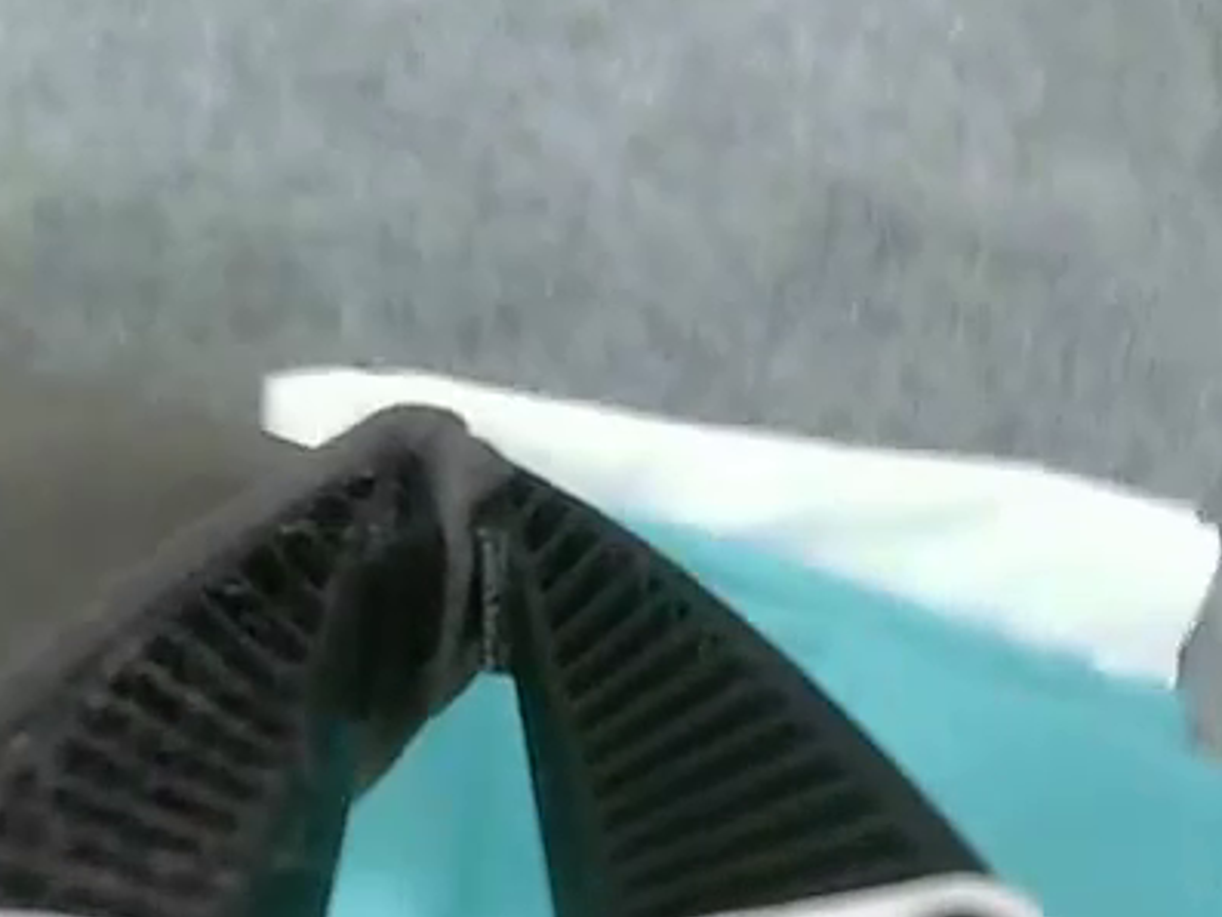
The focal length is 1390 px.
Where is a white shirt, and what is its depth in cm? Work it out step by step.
Position in the image: (863, 493)
Edges: (329, 366), (1202, 604)
Size in pixels = sqrt((1202 - 329)^2 + (604 - 366)^2) = 905 px
True size: about 16.5 cm
Distance from the camera = focal length * true size / size in pixels = 1390 * 16.5 / 905 = 25.3 cm
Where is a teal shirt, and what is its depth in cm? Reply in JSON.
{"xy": [952, 755], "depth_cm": 23.0}
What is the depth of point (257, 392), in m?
0.25
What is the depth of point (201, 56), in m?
0.26
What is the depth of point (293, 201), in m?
0.26
